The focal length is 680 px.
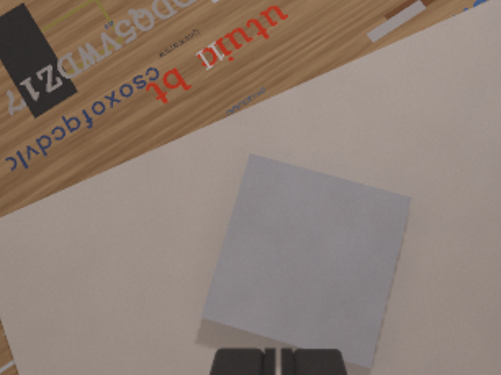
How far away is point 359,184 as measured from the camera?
0.428 metres

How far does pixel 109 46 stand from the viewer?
466 millimetres

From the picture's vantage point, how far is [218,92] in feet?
1.489

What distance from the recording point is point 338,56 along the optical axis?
0.451 m

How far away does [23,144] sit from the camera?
1.506ft

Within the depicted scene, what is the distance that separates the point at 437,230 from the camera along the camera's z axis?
1.399 ft

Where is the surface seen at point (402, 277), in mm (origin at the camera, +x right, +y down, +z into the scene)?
(94, 55, 424)

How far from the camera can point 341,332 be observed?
1.361 ft

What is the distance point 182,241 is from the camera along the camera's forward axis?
439 millimetres

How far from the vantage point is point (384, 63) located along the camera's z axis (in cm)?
44.7
